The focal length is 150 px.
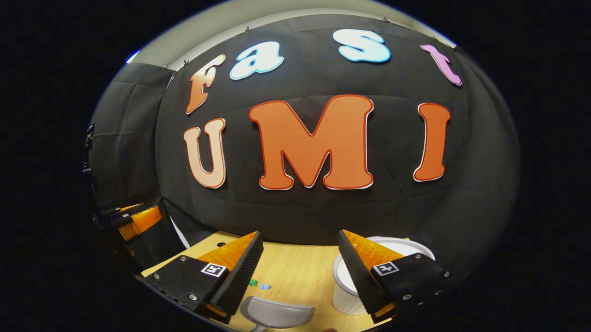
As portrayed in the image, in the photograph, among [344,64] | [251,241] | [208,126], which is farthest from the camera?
[208,126]

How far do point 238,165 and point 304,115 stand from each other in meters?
0.263

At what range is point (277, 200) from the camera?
449mm

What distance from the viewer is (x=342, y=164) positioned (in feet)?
1.204

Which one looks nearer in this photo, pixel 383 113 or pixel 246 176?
pixel 383 113

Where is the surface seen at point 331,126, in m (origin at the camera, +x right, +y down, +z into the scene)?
(0.089, -0.125, 0.351)

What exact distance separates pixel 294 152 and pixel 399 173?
30.6 cm

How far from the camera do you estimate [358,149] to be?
0.351 m

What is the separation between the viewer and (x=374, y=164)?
356mm

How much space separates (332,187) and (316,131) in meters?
0.173

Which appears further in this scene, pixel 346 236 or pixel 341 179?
pixel 341 179

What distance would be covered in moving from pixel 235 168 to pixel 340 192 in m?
0.335

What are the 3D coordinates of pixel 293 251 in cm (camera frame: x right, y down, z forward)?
(-1.2, 41.7, 57.1)

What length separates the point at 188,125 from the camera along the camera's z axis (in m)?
0.477

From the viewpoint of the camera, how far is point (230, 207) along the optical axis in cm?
51.4

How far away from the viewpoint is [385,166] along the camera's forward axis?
1.152 ft

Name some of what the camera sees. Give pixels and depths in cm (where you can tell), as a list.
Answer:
- garbage bin (344,294)
- desktop (295,272): 42.4 cm
- dustpan (276,314)

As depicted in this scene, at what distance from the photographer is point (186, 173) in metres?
0.526
